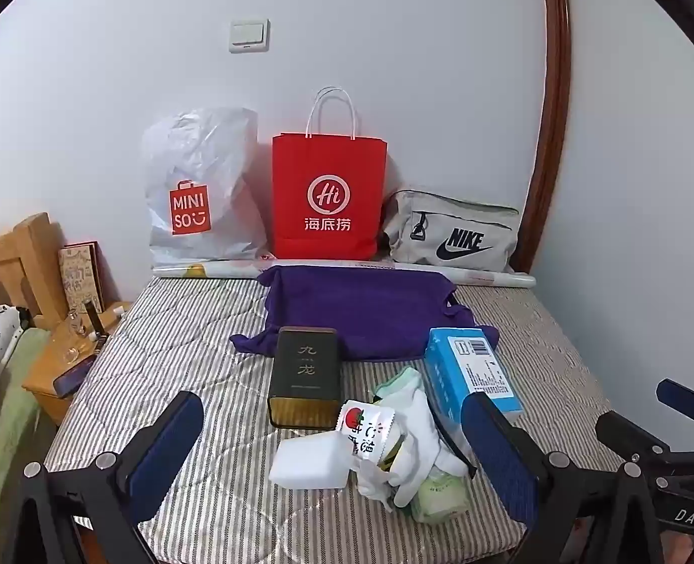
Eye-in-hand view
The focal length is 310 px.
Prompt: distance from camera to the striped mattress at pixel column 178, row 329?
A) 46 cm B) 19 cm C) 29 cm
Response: A

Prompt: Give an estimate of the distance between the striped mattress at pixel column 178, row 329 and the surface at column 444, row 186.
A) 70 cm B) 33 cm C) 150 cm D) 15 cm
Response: A

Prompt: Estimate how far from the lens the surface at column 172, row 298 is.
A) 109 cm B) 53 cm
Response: B

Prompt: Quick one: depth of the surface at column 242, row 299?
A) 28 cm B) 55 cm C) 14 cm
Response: B

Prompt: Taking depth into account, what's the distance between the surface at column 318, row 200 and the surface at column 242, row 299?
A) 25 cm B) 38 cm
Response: A

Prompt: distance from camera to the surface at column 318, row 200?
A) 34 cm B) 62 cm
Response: B

